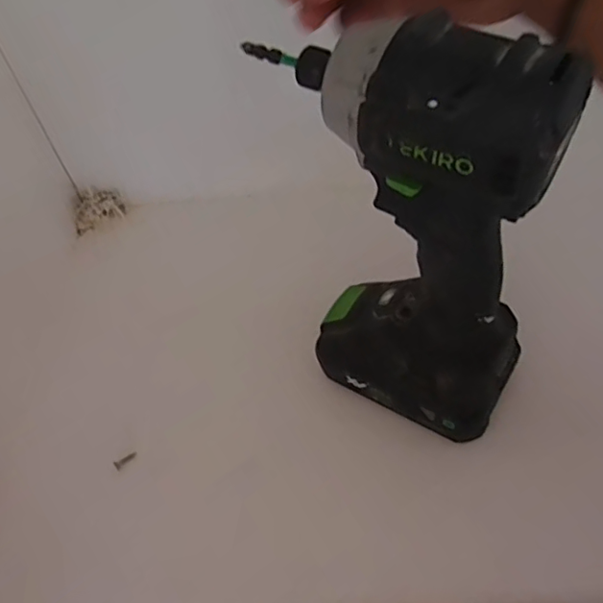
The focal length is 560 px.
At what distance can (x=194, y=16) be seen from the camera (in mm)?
450

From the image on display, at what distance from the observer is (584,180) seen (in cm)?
37.4

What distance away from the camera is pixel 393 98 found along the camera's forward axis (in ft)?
0.67

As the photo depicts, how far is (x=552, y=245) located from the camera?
416mm

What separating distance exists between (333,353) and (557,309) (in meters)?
0.20

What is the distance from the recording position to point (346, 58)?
0.22 meters

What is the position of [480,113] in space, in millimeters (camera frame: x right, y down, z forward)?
(64, -67, 193)

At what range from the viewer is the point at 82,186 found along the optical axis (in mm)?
500

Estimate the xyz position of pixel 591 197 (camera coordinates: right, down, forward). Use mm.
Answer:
(202, -74, 378)

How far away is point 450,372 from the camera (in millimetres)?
322

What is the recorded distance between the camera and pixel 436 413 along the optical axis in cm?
33.7

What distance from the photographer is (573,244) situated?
40.7 cm

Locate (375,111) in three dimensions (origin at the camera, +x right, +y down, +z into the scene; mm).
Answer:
(29, -74, 212)

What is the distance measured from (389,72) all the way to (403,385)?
19.4 cm
